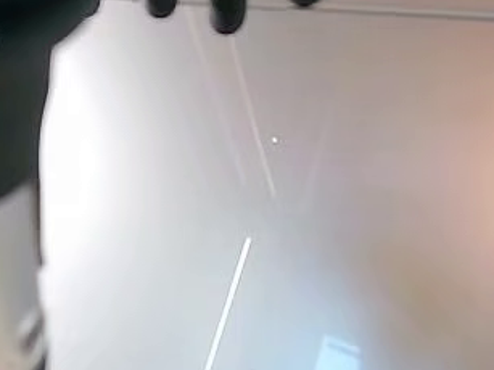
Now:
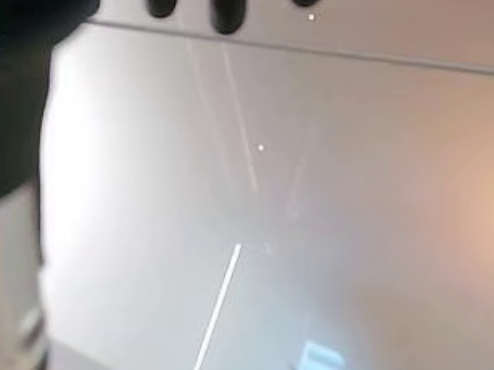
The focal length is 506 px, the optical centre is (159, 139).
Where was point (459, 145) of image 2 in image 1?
[466, 105]
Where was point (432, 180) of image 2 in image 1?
[433, 148]
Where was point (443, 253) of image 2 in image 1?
[448, 235]
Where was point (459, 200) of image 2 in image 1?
[467, 170]
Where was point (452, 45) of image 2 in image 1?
out of view
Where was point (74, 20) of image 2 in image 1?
on the gripper
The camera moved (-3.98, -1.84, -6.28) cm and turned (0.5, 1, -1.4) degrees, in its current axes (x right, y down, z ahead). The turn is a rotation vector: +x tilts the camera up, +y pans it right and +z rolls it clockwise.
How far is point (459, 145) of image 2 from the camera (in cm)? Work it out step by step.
Same point in image 1: (466, 105)
Lens distortion: small
Without the rotation = (466, 105) rotated by (-0.5, -1, 1.4) degrees = (455, 117)
Shift in y = 117 − 145 = -28 px
Pixels from centre = 117 − 139 = -22 px
Depth = (focal length × move down − pixels from centre × move ahead) ÷ shift = (506 × (-1.84) − (-22) × (-6.28)) ÷ (-28) = (-931.04 − 138.16) ÷ (-28) = -1069.2 ÷ (-28) = 38.2 cm
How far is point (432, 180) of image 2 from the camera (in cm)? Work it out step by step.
Same point in image 1: (433, 148)
Lens distortion: small
Without the rotation = (433, 148) rotated by (-0.5, -1, 1.4) degrees = (421, 159)
Shift in y = 159 − 180 = -21 px
Pixels from centre = 159 − 139 = 20 px
Depth = (focal length × move down − pixels from centre × move ahead) ÷ shift = (506 × (-1.84) − 20 × (-6.28)) ÷ (-21) = (-931.04 − (-125.6)) ÷ (-21) = -805.44 ÷ (-21) = 38.4 cm
